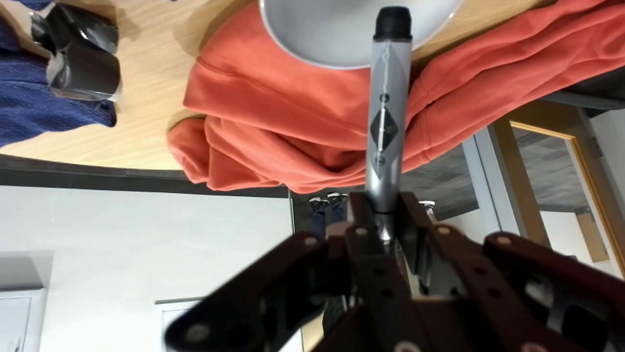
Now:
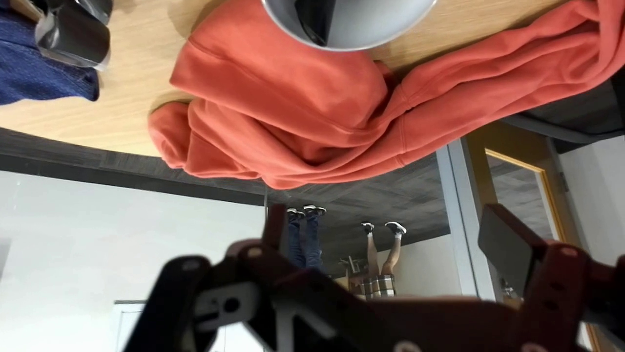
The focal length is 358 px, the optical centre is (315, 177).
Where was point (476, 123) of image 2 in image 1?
[503, 110]
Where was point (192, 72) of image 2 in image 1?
[204, 93]
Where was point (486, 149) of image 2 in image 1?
[511, 122]
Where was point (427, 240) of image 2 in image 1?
[456, 217]
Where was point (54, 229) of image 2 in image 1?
[91, 238]
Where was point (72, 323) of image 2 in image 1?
[118, 326]
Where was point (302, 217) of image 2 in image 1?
[326, 205]
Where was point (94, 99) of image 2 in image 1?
[112, 124]
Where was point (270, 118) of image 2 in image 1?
[287, 129]
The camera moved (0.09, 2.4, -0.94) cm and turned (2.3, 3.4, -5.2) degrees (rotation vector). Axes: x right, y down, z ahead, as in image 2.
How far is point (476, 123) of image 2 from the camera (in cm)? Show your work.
Match in image 1: (503, 110)
Lens distortion: small
Without the rotation = (503, 110) rotated by (-2.3, -3.4, 5.2) degrees = (480, 142)
Disparity in y = 142 - 123 = 19 px
Pixels from centre = 142 - 177 = -35 px
Depth = (focal length * move down - pixels from centre * move ahead) / disparity = (358 * 2.4 - (-35) * (-0.94)) / 19 = (859.2 - 32.9) / 19 = 826.3 / 19 = 43.5 cm
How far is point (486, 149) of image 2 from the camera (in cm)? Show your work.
Match in image 1: (511, 122)
Lens distortion: small
Without the rotation = (511, 122) rotated by (-2.3, -3.4, 5.2) degrees = (487, 154)
Disparity in y = 154 - 149 = 5 px, too small to triangulate
Depth ≈ 189.9 cm
